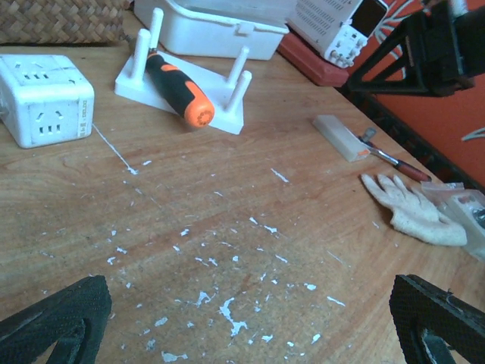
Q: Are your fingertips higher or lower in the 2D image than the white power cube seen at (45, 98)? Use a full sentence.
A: The fingertips are lower in the 2D image.
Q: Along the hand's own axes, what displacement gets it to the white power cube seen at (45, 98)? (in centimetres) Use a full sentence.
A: The hand-frame displacement from the fingertips to the white power cube seen at (45, 98) is 15.5 cm to the left, 3.6 cm up and 15.4 cm forward.
